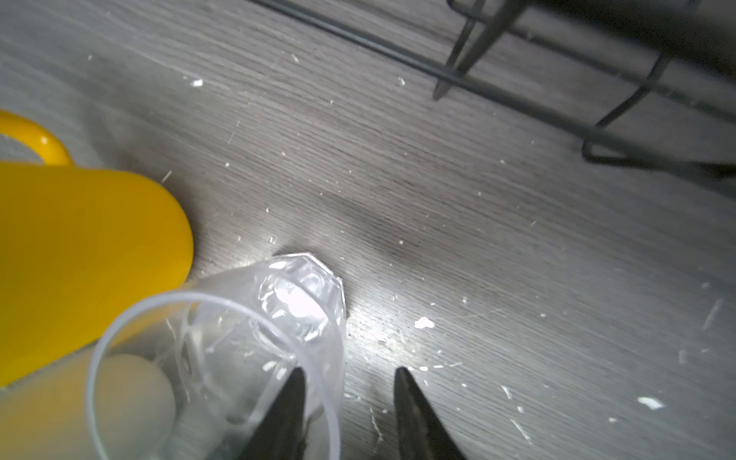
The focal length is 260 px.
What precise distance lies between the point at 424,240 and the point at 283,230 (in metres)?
0.080

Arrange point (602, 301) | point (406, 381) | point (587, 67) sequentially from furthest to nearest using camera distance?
point (602, 301)
point (587, 67)
point (406, 381)

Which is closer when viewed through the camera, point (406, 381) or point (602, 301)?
point (406, 381)

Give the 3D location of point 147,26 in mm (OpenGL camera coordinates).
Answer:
(-112, 105, -140)

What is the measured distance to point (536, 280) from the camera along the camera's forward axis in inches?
5.51

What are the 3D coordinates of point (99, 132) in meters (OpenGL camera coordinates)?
(-0.149, 0.055, -0.151)

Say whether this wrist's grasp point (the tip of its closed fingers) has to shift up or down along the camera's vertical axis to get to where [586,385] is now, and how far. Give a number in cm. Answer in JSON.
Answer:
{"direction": "down", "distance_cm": 3.1}

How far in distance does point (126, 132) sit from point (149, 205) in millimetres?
49

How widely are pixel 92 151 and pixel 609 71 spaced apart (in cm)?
27.6

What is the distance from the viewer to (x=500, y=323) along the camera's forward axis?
0.478 feet

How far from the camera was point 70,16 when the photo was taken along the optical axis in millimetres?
143

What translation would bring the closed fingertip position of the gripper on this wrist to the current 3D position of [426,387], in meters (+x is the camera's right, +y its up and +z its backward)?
(0.044, -0.038, -0.062)

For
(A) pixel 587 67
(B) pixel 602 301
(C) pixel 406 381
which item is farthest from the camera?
(B) pixel 602 301

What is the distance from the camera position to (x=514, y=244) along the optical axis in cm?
13.8

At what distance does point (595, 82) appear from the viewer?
119 millimetres

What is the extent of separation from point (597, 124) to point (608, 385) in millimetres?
133

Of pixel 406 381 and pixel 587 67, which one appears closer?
pixel 406 381

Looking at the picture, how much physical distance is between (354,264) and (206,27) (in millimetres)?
143

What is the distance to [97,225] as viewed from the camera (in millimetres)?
105

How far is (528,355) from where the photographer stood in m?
0.147

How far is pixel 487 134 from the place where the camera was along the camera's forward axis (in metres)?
0.129

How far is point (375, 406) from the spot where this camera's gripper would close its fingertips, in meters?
0.086

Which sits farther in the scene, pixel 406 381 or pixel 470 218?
pixel 470 218

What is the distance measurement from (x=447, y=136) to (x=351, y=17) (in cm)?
7.2

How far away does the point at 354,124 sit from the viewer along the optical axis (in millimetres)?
136

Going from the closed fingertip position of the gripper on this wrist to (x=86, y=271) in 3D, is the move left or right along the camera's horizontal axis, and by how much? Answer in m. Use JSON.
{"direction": "left", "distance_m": 0.101}

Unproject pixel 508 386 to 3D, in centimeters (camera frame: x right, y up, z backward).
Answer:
(9.1, -8.5, -15.2)
